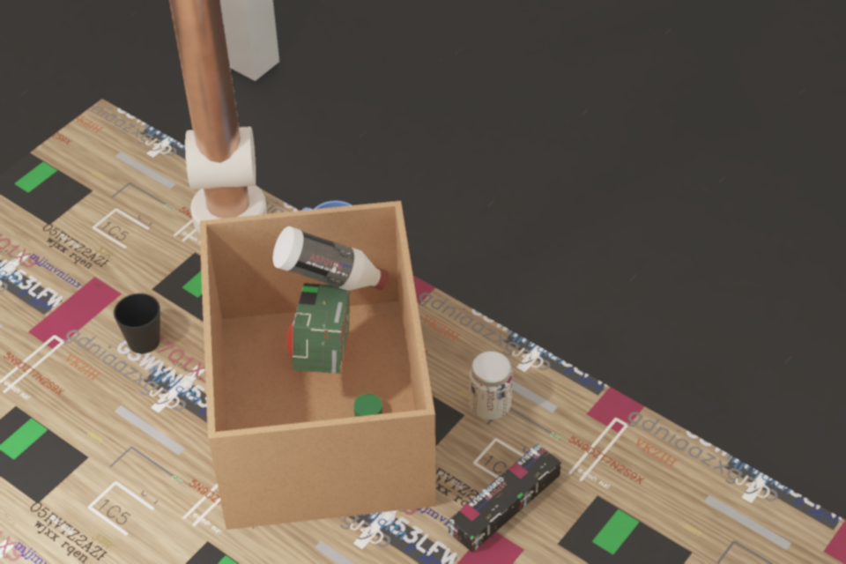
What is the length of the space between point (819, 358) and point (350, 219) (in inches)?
56.25

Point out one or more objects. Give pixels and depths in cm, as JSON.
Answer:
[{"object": "cylinder", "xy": [367, 405], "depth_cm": 232.5}, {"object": "cup", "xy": [139, 322], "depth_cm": 244.8}]

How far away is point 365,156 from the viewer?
379.9cm

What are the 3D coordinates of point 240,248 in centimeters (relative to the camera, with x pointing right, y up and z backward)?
(-27.6, 5.0, -235.7)

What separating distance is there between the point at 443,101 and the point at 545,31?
0.38 metres

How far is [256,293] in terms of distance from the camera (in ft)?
7.99

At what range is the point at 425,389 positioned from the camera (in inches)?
82.70

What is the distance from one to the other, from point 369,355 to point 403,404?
0.359 feet

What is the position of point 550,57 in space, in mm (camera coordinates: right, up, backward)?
(329, 579, -4033)

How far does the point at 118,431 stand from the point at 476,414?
53.5 centimetres

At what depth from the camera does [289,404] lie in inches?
92.82

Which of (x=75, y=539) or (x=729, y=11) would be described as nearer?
(x=75, y=539)

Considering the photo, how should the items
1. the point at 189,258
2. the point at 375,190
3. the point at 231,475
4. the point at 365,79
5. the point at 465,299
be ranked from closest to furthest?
the point at 231,475, the point at 189,258, the point at 465,299, the point at 375,190, the point at 365,79

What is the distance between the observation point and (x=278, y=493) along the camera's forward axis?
2.16 metres

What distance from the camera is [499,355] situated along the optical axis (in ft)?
7.54

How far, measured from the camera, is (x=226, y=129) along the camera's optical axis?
2.42m

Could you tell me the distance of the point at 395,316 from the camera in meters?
2.47

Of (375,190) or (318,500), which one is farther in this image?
(375,190)
